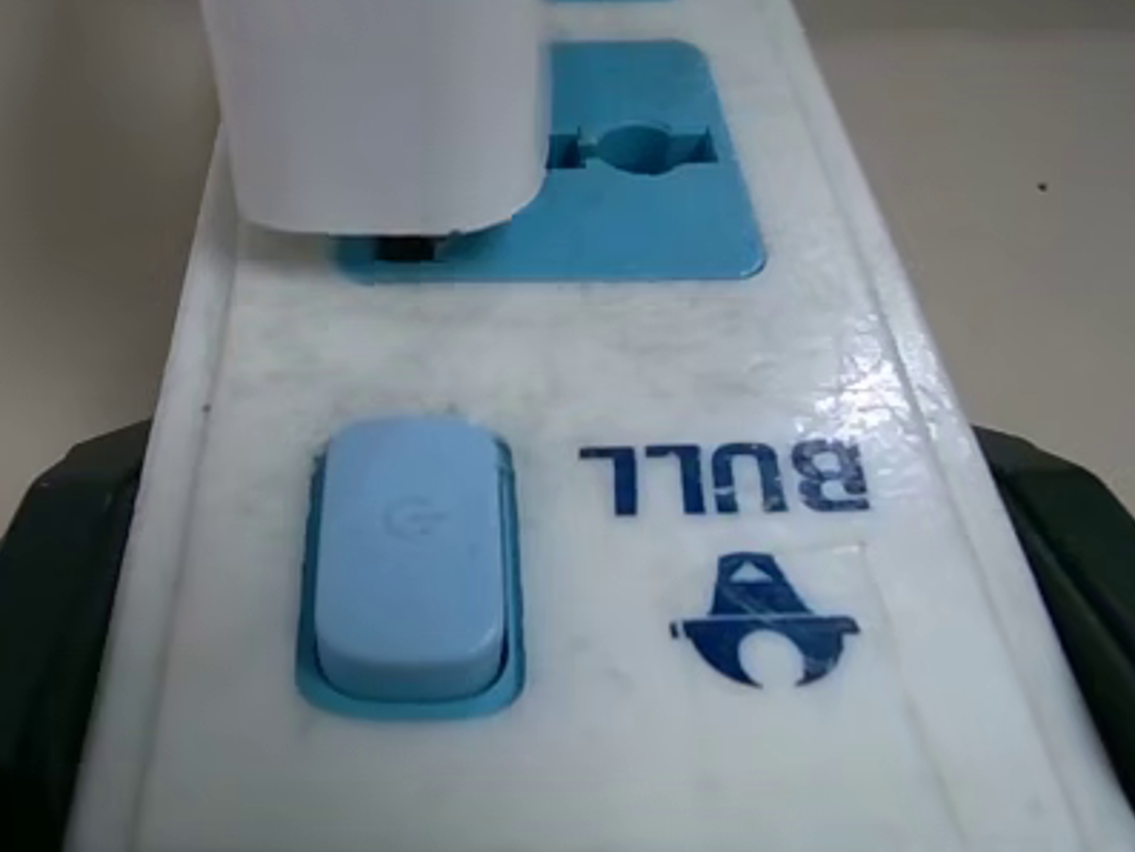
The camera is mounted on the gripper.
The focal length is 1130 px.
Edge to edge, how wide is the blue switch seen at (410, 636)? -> 1.2 cm
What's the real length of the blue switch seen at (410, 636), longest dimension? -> 1.8 cm
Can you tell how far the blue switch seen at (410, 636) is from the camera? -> 6.1 cm
